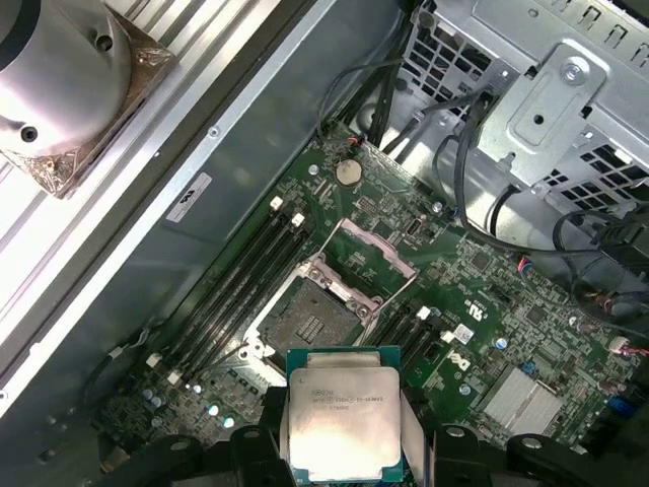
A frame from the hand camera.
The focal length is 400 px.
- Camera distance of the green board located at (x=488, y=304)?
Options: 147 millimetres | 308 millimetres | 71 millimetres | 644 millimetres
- 308 millimetres
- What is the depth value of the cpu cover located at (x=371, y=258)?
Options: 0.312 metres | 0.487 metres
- 0.312 metres
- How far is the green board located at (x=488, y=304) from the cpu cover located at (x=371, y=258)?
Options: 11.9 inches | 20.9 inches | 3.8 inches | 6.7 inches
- 3.8 inches
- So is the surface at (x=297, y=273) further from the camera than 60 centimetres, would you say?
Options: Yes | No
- No
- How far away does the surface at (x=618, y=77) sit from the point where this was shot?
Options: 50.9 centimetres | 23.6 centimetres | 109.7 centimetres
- 23.6 centimetres
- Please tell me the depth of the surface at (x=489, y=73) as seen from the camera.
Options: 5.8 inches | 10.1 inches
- 10.1 inches
